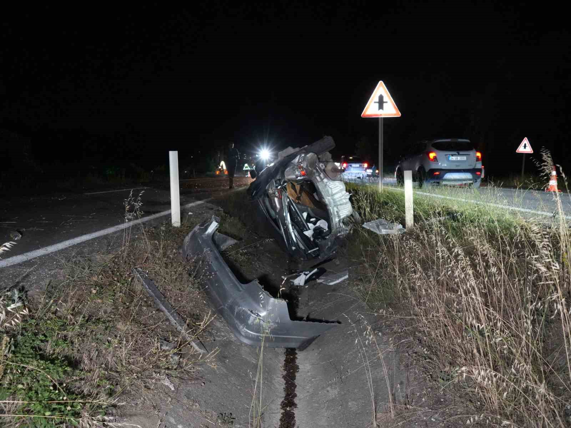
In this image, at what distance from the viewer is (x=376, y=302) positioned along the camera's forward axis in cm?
521

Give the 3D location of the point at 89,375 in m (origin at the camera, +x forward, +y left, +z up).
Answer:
(2.97, 1.21, -1.00)

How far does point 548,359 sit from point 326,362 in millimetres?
2120

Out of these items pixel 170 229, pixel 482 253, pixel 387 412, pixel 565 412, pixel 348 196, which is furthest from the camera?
pixel 348 196

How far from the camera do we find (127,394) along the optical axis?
3072 millimetres

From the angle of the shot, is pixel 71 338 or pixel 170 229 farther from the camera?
pixel 170 229

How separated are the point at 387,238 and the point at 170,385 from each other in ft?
15.0

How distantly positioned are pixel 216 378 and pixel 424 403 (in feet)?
5.27

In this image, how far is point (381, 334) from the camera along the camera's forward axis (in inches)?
180

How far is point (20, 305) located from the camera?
3.05 metres

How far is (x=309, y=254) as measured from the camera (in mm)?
7801

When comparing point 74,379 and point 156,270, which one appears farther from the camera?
point 156,270

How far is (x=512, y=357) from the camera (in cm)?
316

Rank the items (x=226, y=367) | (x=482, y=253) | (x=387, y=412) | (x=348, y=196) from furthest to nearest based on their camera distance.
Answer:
(x=348, y=196)
(x=482, y=253)
(x=226, y=367)
(x=387, y=412)

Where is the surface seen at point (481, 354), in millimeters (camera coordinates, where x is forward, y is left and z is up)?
(3193, -1297, -929)

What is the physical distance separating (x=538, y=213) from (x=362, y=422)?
14.4ft

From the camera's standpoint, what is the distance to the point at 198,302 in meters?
4.76

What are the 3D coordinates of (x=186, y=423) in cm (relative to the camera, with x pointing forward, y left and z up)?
(325, 66, -141)

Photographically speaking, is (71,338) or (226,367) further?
(226,367)

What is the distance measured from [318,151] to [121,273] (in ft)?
12.5

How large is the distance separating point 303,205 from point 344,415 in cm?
460

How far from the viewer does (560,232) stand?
450 centimetres

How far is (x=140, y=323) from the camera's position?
3.77 metres
